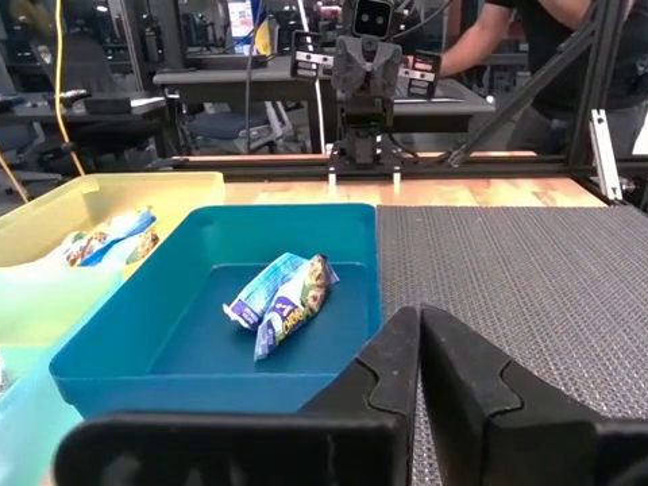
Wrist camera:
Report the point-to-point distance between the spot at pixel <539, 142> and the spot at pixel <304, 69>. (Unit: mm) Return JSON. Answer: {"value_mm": 530}
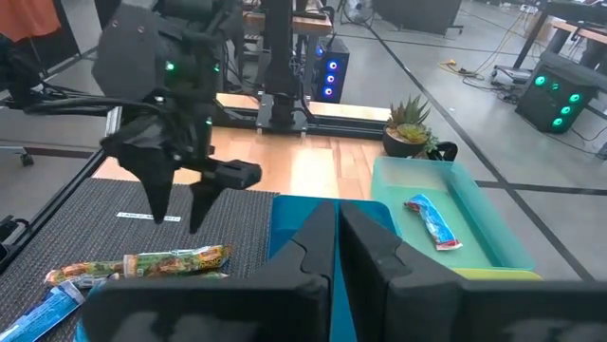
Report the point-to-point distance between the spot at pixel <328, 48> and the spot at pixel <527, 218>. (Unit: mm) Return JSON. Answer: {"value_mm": 1956}
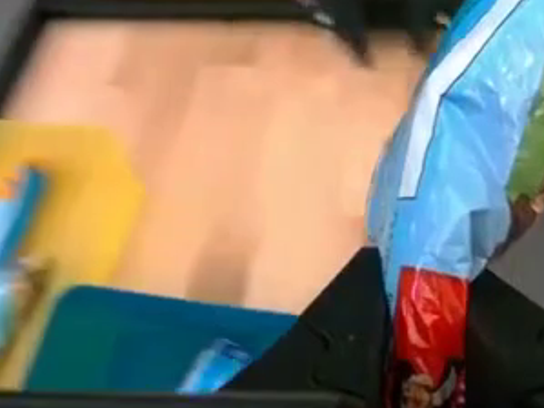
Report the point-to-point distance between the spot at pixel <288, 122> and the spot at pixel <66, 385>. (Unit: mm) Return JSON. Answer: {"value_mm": 261}
